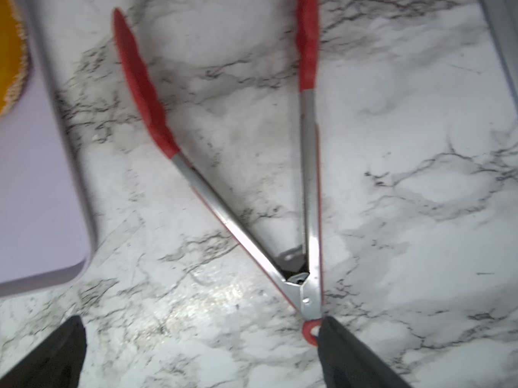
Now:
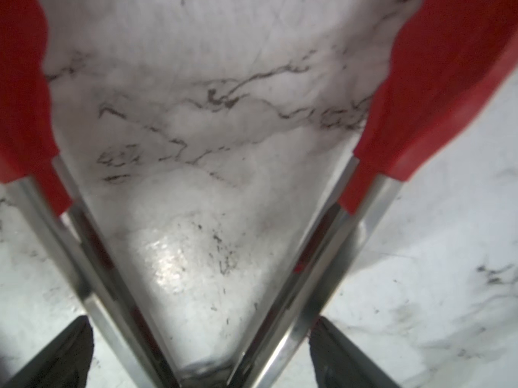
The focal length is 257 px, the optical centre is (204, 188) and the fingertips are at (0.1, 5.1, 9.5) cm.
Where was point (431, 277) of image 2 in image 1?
[335, 177]
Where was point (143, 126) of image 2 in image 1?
[178, 86]
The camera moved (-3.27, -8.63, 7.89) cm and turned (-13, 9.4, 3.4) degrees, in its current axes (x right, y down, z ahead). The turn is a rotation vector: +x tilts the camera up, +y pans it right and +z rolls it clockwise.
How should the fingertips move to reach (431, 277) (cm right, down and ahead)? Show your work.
Same point in image 1: (335, 177)
Lens distortion: small
Corrected for the turn = (335, 177) rotated by (13, -9.4, -3.4) degrees = (287, 113)
Parallax in y = 113 - 277 = -164 px
Pixels from centre = 113 - 188 = -75 px
Depth = (focal length * move down - pixels from centre * move ahead) / parallax = (257 * (-8.63) - (-75) * 7.89) / (-164) = (-2217.91 - (-591.75)) / (-164) = -1626.16 / (-164) = 9.9 cm
Right of the camera ≈ 8.8 cm
Down from the camera ≈ 3.2 cm
Offset = (right, down, depth) - fingertips = (8.8, 3.2, 9.9) - (0.1, 5.1, 9.5) = (8.7, -1.9, 0.4) cm
Would the fingertips close on that exact spot? no
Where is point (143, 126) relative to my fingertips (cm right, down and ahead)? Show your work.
Same point in image 1: (178, 86)
Lens distortion: small, but non-square pixels can throw off triangulation
Depth ≈ 7.8 cm
Right of the camera = (x - centre x) * depth / focal length = (143 - 204) * 7.8 / 257 = -1.9 cm
Down from the camera = (y - centre y) * depth / focal length = (126 - 188) * 7.8 / 257 = -1.9 cm
Offset = (right, down, depth) - fingertips = (-1.9, -1.9, 7.8) - (0.1, 5.1, 9.5) = (-2.0, -7.0, -1.7) cm
Would the fingertips close on that exact spot? no
